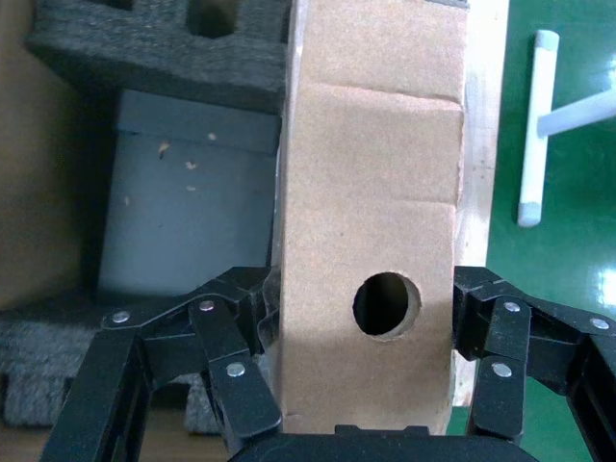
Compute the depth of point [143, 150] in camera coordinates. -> 438 mm
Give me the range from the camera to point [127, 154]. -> 436 mm
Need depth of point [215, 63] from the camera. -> 363 mm
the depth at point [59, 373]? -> 336 mm
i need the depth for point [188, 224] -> 451 mm
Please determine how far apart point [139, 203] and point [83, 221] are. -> 60 mm
